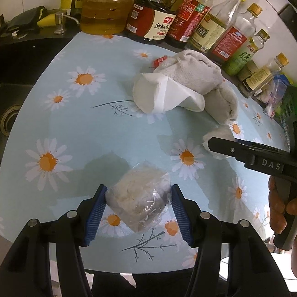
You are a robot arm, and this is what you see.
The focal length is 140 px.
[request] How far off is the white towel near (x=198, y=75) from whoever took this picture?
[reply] The estimated depth of the white towel near (x=198, y=75) from the camera is 168 millimeters.
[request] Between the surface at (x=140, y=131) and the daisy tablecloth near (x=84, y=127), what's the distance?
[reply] The vector from the surface at (x=140, y=131) to the daisy tablecloth near (x=84, y=127) has a length of 73 millimeters.
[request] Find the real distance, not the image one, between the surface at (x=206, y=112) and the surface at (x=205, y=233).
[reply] A string stretched from the surface at (x=206, y=112) to the surface at (x=205, y=233) would measure 227 millimeters.
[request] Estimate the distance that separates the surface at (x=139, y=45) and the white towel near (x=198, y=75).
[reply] Going straight from the surface at (x=139, y=45) to the white towel near (x=198, y=75) covers 176 millimeters.
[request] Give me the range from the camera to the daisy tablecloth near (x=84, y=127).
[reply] The estimated depth of the daisy tablecloth near (x=84, y=127) from the camera is 163 millimeters.
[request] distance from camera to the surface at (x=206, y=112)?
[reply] Relative to the camera, the surface at (x=206, y=112) sits at a depth of 243 millimeters.
